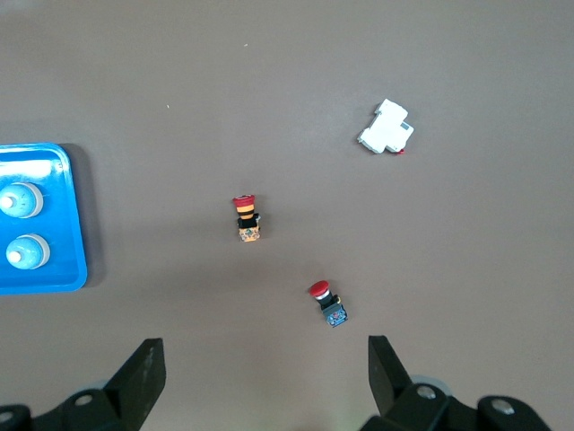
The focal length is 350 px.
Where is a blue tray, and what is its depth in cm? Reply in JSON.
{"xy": [40, 165], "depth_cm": 61.2}
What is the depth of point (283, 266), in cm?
63.2
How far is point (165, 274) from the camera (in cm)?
64.1
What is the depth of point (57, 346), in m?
0.670
